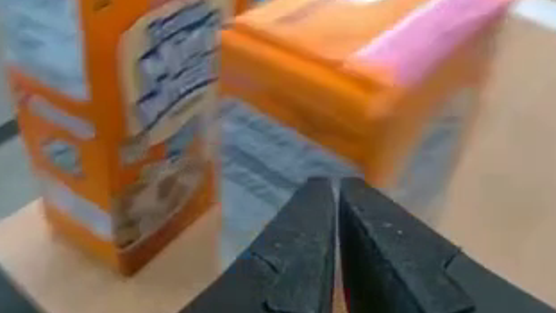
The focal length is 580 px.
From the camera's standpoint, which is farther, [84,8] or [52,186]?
[52,186]

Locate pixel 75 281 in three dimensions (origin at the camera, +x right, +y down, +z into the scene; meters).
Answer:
(-0.073, 0.045, 0.214)

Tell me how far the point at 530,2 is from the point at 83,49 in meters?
0.349

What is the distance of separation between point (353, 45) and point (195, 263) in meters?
0.125

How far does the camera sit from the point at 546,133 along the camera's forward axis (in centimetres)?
29.6

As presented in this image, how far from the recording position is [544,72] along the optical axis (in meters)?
0.336

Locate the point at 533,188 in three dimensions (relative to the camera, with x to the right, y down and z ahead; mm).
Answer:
(117, 14, 266)

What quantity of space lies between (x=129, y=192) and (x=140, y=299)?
1.70 inches

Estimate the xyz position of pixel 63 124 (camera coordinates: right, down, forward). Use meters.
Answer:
(-0.065, -0.010, 0.175)

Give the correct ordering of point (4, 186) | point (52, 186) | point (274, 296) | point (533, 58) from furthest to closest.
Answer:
1. point (4, 186)
2. point (533, 58)
3. point (52, 186)
4. point (274, 296)

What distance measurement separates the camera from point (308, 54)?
4.97 inches

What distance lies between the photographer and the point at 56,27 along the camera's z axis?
5.92 inches

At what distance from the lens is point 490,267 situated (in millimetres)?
233

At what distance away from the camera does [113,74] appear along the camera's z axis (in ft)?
0.533

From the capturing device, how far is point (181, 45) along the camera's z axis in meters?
0.181

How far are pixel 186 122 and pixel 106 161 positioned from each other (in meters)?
0.036

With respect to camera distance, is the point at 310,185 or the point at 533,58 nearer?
the point at 310,185

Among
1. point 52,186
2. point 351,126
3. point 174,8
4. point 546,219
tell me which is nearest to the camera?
point 351,126

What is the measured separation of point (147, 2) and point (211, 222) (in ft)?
0.349

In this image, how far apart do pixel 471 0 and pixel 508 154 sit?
0.148 m

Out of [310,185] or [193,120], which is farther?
[193,120]

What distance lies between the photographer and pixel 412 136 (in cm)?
14.2

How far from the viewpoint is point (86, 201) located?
0.197 meters
